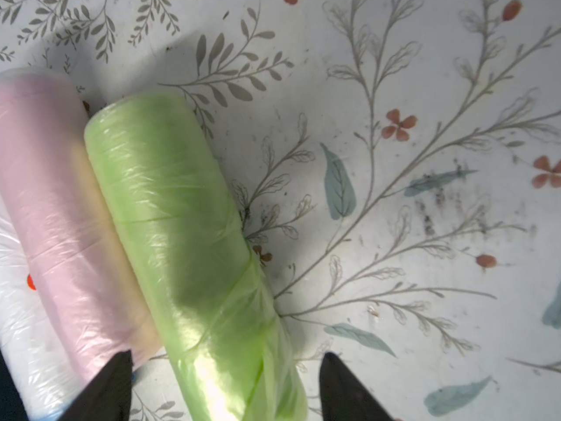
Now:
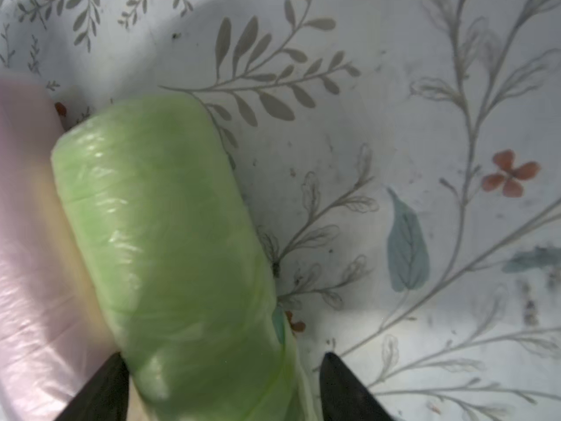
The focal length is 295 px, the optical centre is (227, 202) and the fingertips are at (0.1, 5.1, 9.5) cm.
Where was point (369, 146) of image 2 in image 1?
[304, 114]
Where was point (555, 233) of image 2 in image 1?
[435, 163]
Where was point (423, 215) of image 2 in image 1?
[346, 160]
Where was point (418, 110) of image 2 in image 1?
[334, 87]
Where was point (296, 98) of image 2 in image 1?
[253, 85]
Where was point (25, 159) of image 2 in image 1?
[64, 129]
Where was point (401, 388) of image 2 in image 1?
[347, 299]
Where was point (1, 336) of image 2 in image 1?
[48, 247]
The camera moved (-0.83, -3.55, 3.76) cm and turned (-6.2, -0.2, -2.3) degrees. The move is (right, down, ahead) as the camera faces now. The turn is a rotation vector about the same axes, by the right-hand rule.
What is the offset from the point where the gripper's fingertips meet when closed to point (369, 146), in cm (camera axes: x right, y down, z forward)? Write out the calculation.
Match in image 1: (304, 114)
Lens distortion: small
Without the rotation = (304, 114) rotated by (6.2, 0.2, 2.3) degrees = (312, 81)
Disparity in y = 81 - 146 = -65 px
Pixels from centre = 81 - 202 = -121 px
Depth = (focal length · move down - pixels from centre · move ahead) / disparity = (295 · (-3.55) - (-121) · 3.76) / (-65) = (-1047.25 - (-454.96)) / (-65) = -592.29 / (-65) = 9.1 cm
Right of the camera = (x - centre x) · depth / focal length = (369 - 227) · 9.1 / 295 = 4.4 cm
Down from the camera = (y - centre y) · depth / focal length = (146 - 202) · 9.1 / 295 = -1.7 cm
From the fingertips = (right, down, depth) - fingertips = (4.4, -1.7, 9.1) - (0.1, 5.1, 9.5) = (4.3, -6.8, -0.4) cm
Between the fingers? no
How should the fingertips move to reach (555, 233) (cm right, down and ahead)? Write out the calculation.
Match in image 1: (435, 163)
Lens distortion: small
Without the rotation = (435, 163) rotated by (6.2, 0.2, 2.3) degrees = (443, 138)
Disparity in x = 443 - 555 = -112 px
Pixels from centre = 443 - 227 = 216 px
Depth = (focal length · move right - pixels from centre · move ahead) / disparity = (295 · (-0.83) - 216 · 3.76) / (-112) = (-244.85 - 812.16) / (-112) = -1057.01 / (-112) = 9.4 cm
Right of the camera = (x - centre x) · depth / focal length = (555 - 227) · 9.4 / 295 = 10.5 cm
Down from the camera = (y - centre y) · depth / focal length = (233 - 202) · 9.4 / 295 = 1.0 cm
From the fingertips = (right, down, depth) - fingertips = (10.5, 1.0, 9.4) - (0.1, 5.1, 9.5) = (10.4, -4.1, -0.1) cm
Between the fingers? no
